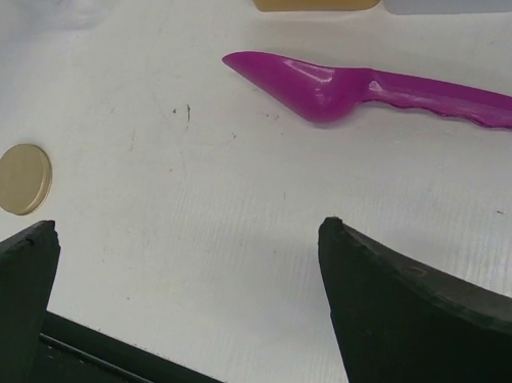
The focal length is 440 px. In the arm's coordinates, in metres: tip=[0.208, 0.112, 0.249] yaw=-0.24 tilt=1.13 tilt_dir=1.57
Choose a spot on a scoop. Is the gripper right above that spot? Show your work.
Scoop: pixel (329, 89)
Spot straight below the gripper: (323, 245)
Offset right in the picture ≈ 0.020 m
Offset up in the picture ≈ 0.116 m
Picture right, in the arm's axes = (cos(yaw), sin(yaw)) = (cos(-0.24), sin(-0.24)) = (0.971, -0.238)
Picture up, in the arm's axes = (-sin(yaw), cos(yaw)) = (0.238, 0.971)
Move = offset right × picture right + offset up × picture up = 0.020 × (0.971, -0.238) + 0.116 × (0.238, 0.971) = (0.047, 0.108) m
New position = tip + move = (0.208, 0.112) + (0.047, 0.108) = (0.255, 0.220) m
Length of the move = √(0.047² + 0.108²) = 0.118 m
Lined up (within 0.02 m)? 0.118 ≥ 0.02, so no
